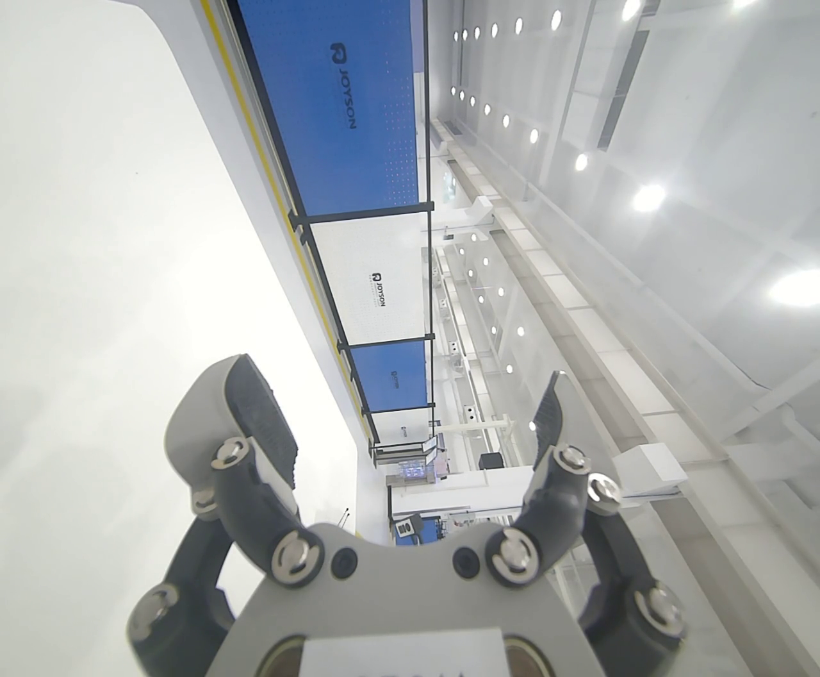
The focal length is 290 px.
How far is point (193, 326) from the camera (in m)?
0.290
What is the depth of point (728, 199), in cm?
250.3
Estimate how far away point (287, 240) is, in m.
2.015
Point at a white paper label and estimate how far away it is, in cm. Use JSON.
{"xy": [459, 652], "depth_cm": 4.7}
